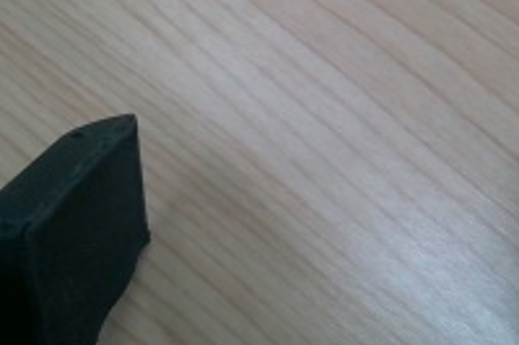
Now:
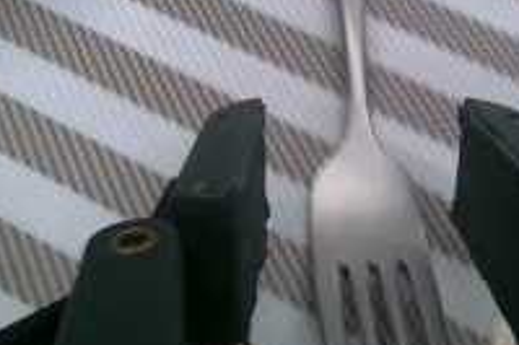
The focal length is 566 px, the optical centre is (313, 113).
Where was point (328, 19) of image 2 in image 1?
out of view
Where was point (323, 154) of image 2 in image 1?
out of view
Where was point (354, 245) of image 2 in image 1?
out of view
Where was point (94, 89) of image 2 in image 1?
out of view
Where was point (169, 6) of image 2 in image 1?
out of view
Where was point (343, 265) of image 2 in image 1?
out of view
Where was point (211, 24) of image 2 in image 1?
out of view
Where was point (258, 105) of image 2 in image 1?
on the gripper
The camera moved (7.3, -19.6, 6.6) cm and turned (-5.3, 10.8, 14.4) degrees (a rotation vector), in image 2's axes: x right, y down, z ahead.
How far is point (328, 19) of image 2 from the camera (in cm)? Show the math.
Match in image 1: out of view, so can't triangulate
Depth ≈ 13.7 cm
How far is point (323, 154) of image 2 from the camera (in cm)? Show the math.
Match in image 1: out of view, so can't triangulate
Depth ≈ 12.4 cm
